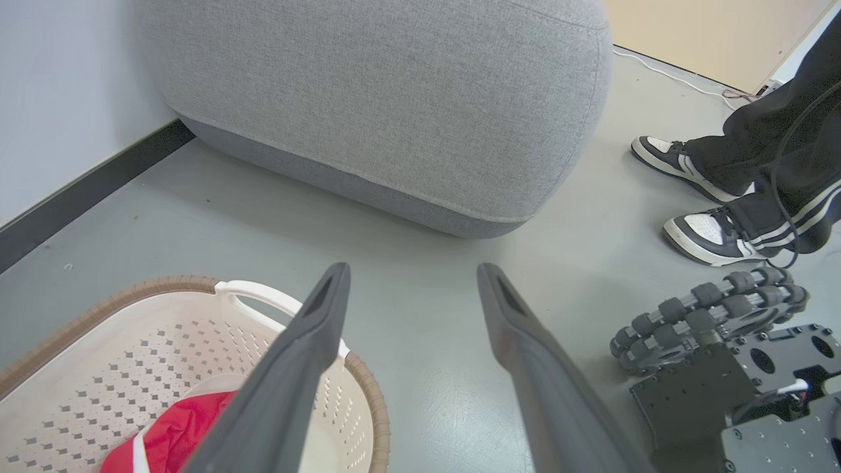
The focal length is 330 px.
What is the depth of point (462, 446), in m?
0.337
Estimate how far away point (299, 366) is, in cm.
6.7
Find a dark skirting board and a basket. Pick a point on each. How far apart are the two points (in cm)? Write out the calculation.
Dark skirting board: at (85, 190), depth ~ 43.3 cm
Basket: at (196, 286), depth ~ 23.2 cm
Offset in the image plane ~ 31.8 cm
Depth offset = 43.3 - 23.2 = 20.1 cm
Distance = sqrt(offset in the image plane**2 + depth offset**2) = sqrt(31.8**2 + 20.1**2) = 37.6 cm
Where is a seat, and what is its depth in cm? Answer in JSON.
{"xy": [394, 99], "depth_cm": 32.4}
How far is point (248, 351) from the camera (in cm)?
26.1
